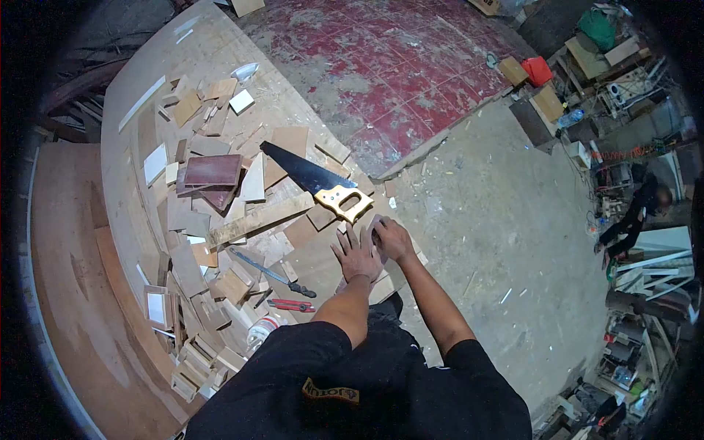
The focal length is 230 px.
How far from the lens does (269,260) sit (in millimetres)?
663

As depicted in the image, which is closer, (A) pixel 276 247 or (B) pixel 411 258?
(B) pixel 411 258

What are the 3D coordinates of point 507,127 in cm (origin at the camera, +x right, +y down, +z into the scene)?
(126.0, -88.5, 154.6)

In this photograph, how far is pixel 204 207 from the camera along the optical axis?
2.131ft

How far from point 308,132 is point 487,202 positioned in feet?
4.463

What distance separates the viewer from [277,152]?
678mm

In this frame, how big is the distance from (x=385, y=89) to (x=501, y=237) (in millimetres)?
1384

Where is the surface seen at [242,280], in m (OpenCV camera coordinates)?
(-0.363, 0.156, 0.590)

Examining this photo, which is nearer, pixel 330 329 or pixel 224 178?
pixel 330 329

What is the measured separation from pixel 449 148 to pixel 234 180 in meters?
1.413

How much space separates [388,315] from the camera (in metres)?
0.664

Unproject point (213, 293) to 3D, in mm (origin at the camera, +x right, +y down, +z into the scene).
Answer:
(-494, 215, 597)

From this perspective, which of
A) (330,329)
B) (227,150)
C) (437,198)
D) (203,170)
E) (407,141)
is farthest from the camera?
(437,198)

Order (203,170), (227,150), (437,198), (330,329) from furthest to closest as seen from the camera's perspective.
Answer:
1. (437,198)
2. (227,150)
3. (203,170)
4. (330,329)

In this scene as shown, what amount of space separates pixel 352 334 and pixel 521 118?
217.2cm

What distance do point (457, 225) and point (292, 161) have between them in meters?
1.200

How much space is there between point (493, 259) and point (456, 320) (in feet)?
4.399

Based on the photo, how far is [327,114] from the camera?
1323 millimetres

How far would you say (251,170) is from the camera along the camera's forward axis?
0.649 m

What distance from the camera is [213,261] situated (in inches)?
24.87

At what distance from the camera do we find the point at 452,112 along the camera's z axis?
1.380m

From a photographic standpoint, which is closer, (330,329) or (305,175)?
(330,329)

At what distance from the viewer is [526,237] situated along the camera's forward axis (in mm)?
1556
